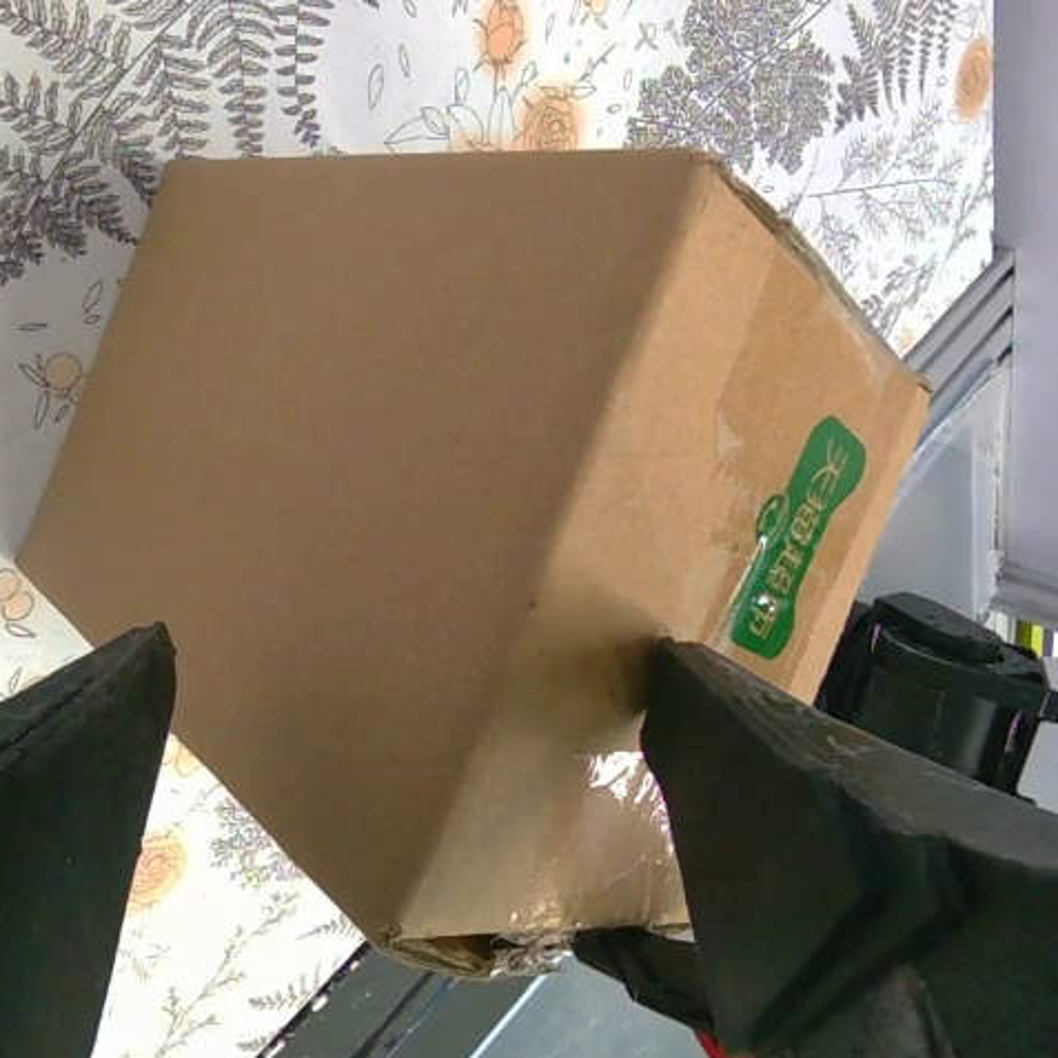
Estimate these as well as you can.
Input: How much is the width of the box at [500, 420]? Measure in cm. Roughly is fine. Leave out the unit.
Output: 11
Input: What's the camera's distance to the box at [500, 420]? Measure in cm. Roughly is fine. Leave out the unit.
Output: 13
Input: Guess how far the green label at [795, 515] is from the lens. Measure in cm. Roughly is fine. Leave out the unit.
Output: 16
